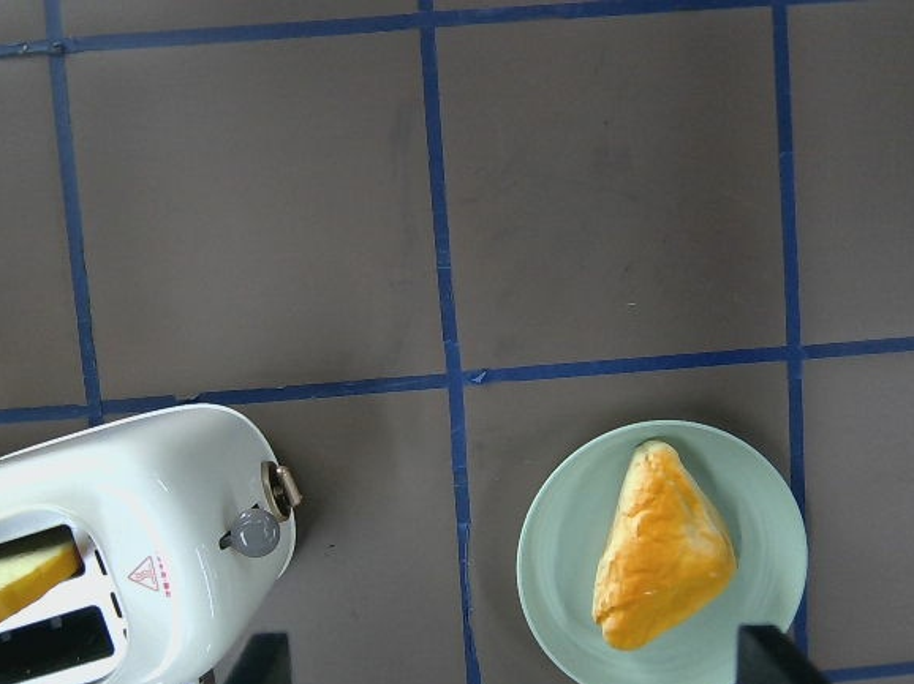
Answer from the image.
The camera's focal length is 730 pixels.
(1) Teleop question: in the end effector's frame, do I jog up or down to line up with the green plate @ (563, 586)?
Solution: down
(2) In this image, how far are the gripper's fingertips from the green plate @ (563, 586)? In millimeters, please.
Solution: approximately 371 mm
